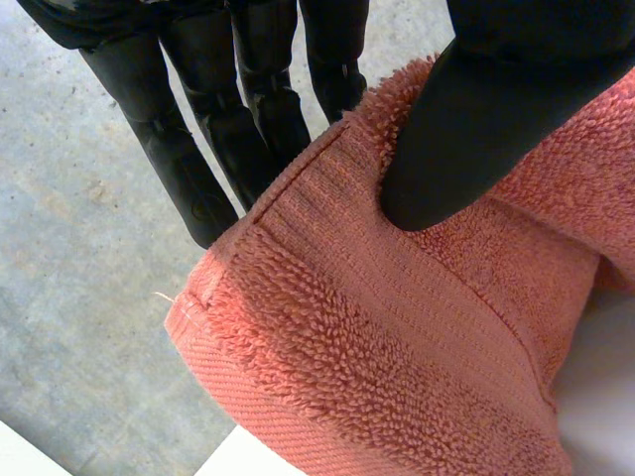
[INFO] the point at (292, 74) depth from viewpoint: 66.9 cm
[INFO] the point at (60, 172) depth from viewpoint: 58.2 cm
[INFO] the point at (54, 160) depth from viewpoint: 58.1 cm
[INFO] the point at (107, 194) depth from viewpoint: 59.6 cm
[INFO] the point at (26, 302) depth from viewpoint: 56.5 cm
[INFO] the point at (132, 398) depth from viewpoint: 59.1 cm
[INFO] the point at (130, 404) observed depth: 59.0 cm
[INFO] measured distance the point at (132, 398) to the point at (107, 194): 31.4 cm
